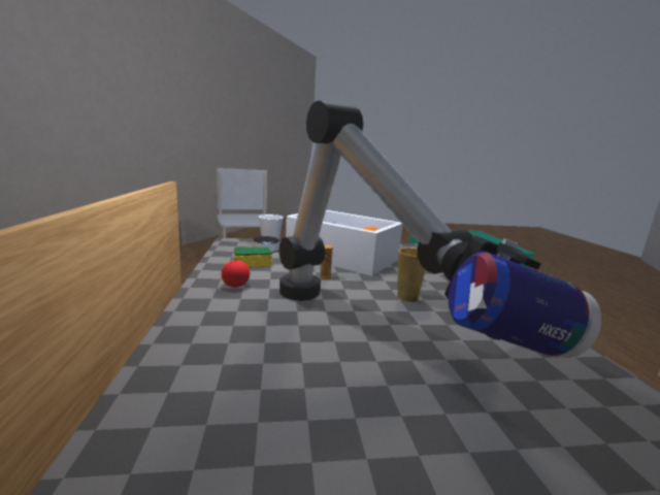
Of the cup seen at (270, 225) and the sponge seen at (254, 256), the one nearer the lens is the sponge.
The vector from the surface at (433, 356) to the cup seen at (270, 225) has a length of 73.6 centimeters.
From the viewpoint of this photo, the jar seen at (523, 306) is 33.7 centimeters away.
Of the surface at (283, 261) and the surface at (365, 237), the more remote from the camera is the surface at (365, 237).
In this image, the depth of the surface at (372, 321) is roughly 68.1 centimeters.
The camera depth at the surface at (498, 245) is 43.3 centimeters.
Relative to the camera, the surface at (483, 451) sits at a depth of 39.1 centimeters.
